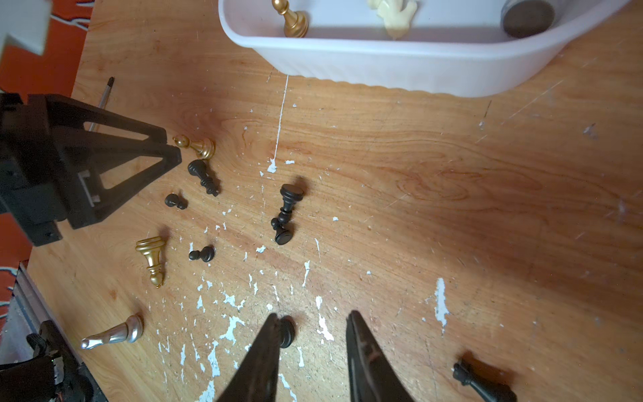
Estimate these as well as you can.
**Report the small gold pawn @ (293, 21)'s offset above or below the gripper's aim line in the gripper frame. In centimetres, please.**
Shift 13.0 cm up.

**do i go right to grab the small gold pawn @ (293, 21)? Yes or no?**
No

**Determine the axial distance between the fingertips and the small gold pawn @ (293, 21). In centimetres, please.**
That'd be 19.2 cm.

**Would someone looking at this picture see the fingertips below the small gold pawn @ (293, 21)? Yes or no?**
Yes.

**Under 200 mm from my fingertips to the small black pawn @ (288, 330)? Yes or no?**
Yes

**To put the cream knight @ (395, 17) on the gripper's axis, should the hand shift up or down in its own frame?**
Go up.

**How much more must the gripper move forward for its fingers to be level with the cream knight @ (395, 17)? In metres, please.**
It's 0.148 m.

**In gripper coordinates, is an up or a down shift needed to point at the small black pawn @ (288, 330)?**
Move down.

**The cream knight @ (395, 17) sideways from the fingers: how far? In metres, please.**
About 0.060 m right.

